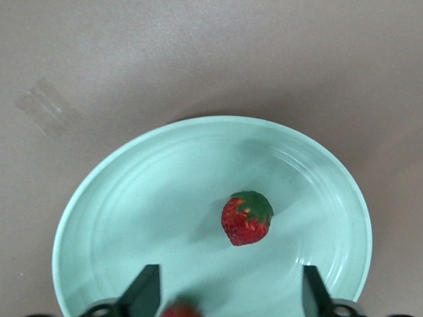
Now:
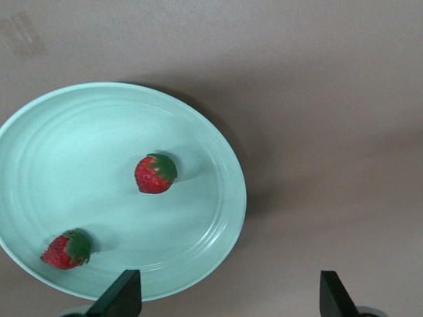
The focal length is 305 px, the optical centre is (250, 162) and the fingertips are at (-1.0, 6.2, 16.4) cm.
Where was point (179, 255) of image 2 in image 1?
[299, 303]
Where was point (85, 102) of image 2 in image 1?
[142, 159]
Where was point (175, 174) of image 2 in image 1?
[270, 210]
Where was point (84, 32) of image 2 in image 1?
[114, 78]
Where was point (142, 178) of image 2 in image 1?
[233, 226]
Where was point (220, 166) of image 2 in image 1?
[319, 181]
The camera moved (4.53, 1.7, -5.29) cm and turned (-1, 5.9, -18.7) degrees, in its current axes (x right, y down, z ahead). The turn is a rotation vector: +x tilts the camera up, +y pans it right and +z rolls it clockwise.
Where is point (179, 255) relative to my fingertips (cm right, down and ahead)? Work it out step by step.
Match in image 1: (299, 303)
Lens distortion: small
With the camera's turn undone = (299, 303) rotated by (1, -5.9, 18.7) degrees = (221, 299)
Disparity in y = 299 − 255 = 44 px
Pixels from centre = 299 − 162 = 137 px
Depth = (focal length × move down − pixels from centre × move ahead) / disparity = (305 × 1.7 − 137 × (-5.29)) / 44 = (518.5 − (-724.73)) / 44 = 1243.23 / 44 = 28.3 cm
Right of the camera = (x − centre x) × depth / focal length = (179 − 250) × 28.3 / 305 = -6.6 cm
Down from the camera = (y − centre y) × depth / focal length = (255 − 162) × 28.3 / 305 = 8.6 cm
From the fingertips = (right, down, depth) − fingertips = (-6.6, 8.6, 28.3) − (-1.0, 6.2, 16.4) = (-5.6, 2.4, 11.9) cm
Between the fingers? no
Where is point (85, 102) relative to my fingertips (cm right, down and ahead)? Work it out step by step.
Match in image 1: (142, 159)
Lens distortion: small
With the camera's turn undone = (142, 159) rotated by (1, -5.9, 18.7) degrees = (114, 112)
Disparity in x = 114 − 85 = 29 px
Pixels from centre = 114 − 250 = -136 px
Depth = (focal length × move right − pixels from centre × move ahead) / disparity = (305 × 4.53 − (-136) × (-5.29)) / 29 = (1381.65 − 719.44) / 29 = 662.21 / 29 = 22.8 cm
Right of the camera ≈ -12.5 cm
Down from the camera ≈ -4.6 cm
From the fingertips = (right, down, depth) − fingertips = (-12.5, -4.6, 22.8) − (-1.0, 6.2, 16.4) = (-11.5, -10.8, 6.4) cm
Between the fingers? no
